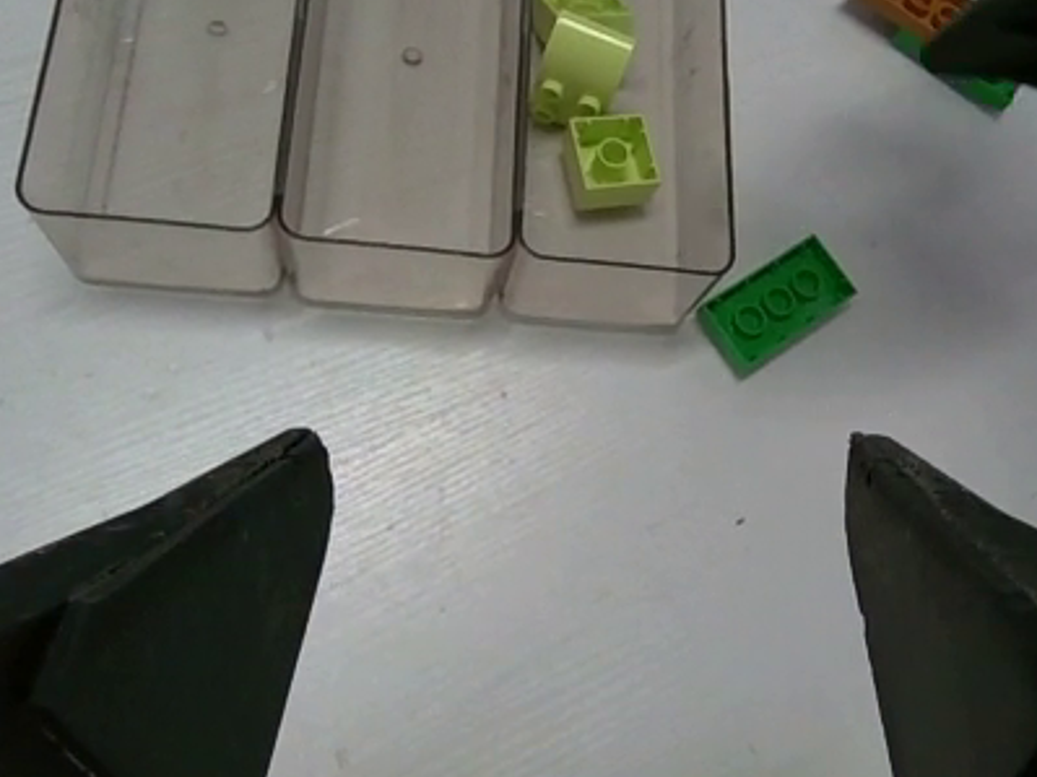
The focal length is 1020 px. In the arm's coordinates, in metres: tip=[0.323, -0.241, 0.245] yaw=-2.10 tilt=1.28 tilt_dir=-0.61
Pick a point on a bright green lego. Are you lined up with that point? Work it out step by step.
Bright green lego: pixel (614, 175)
Spot straight below the gripper: (434, 630)
Gap right in the image ≈ 0.057 m
Gap up in the image ≈ 0.177 m
Image right, in the arm's axes = (cos(yaw), sin(yaw)) = (cos(-2.10), sin(-2.10)) = (-0.505, -0.863)
Image up, in the arm's axes = (-sin(yaw), cos(yaw)) = (0.863, -0.505)
Move = gap right × image right + gap up × image up = 0.057 × (-0.505, -0.863) + 0.177 × (0.863, -0.505) = (0.124, -0.139) m
Target = tip + move = (0.323, -0.241) + (0.124, -0.139) = (0.447, -0.380) m
Distance to move = √(0.124² + (-0.139)²) = 0.186 m
Lined up (within 0.02 m)? 0.186 ≥ 0.02, so no
